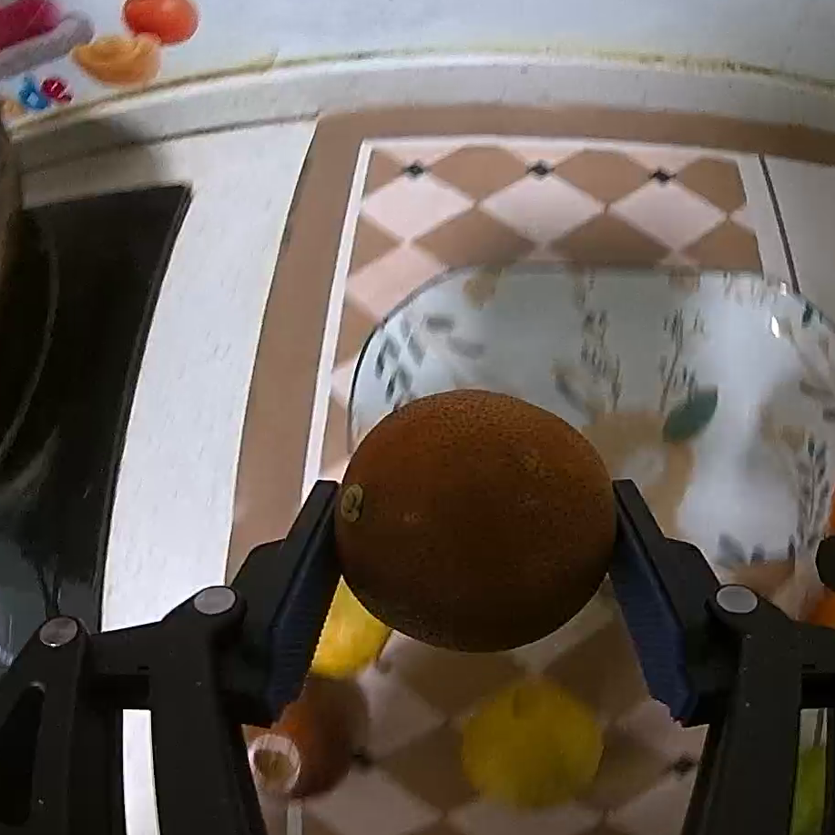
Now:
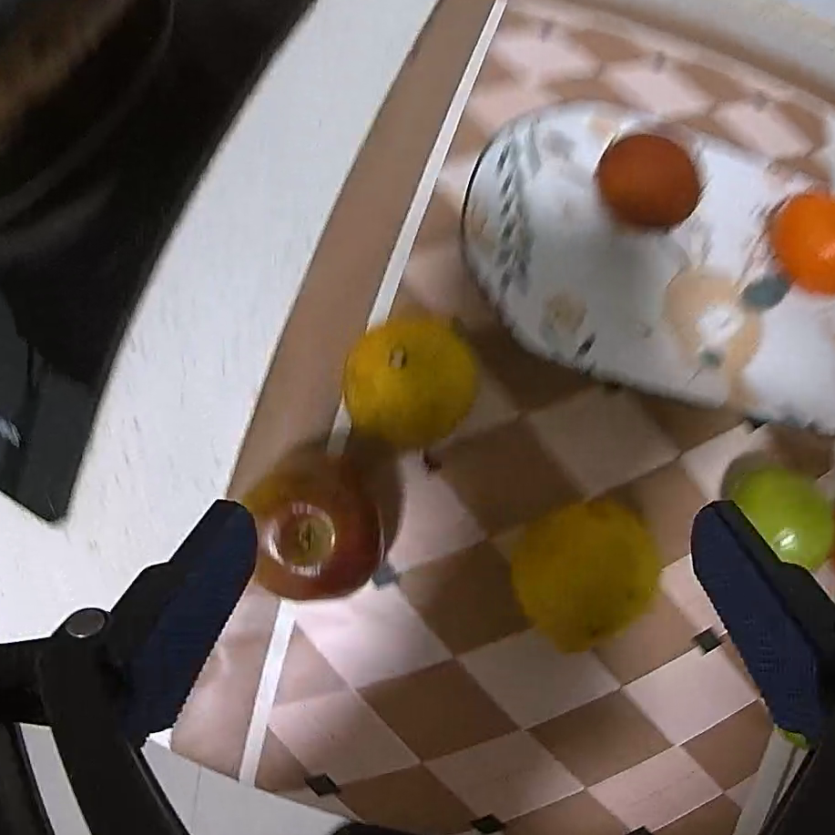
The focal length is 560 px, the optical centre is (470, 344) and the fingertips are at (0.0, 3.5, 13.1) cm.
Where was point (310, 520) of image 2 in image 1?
[274, 755]
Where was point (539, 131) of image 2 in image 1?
[414, 315]
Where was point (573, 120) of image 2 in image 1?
[451, 286]
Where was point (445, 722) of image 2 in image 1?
out of view
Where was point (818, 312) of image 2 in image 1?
[752, 420]
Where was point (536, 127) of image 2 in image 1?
[411, 312]
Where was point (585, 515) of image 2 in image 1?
[509, 715]
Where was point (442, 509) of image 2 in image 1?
[401, 701]
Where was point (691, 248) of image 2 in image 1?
[600, 392]
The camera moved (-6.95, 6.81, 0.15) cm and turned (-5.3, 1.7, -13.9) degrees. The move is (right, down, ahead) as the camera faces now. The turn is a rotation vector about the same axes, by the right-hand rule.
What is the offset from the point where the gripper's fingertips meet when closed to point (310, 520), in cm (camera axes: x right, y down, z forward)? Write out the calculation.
Same point in image 1: (274, 755)
Lens distortion: too large to triangulate
Depth by eye ≈ 19.6 cm
Right of the camera ≈ -6.0 cm
Down from the camera ≈ 6.6 cm
From the fingertips = (right, down, depth) - fingertips = (-6.0, 6.6, 19.6) - (0.0, 3.5, 13.1) = (-6.0, 3.1, 6.5) cm
Is that point where the fingertips would close? no
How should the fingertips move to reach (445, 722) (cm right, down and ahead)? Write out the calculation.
Same point in image 1: out of view, so can't triangulate
Depth by eye ≈ 22.2 cm
Right of the camera ≈ -1.2 cm
Down from the camera ≈ 18.0 cm
From the fingertips = (right, down, depth) - fingertips = (-1.2, 18.0, 22.2) - (0.0, 3.5, 13.1) = (-1.2, 14.5, 9.1) cm
Is that point where the fingertips would close? no
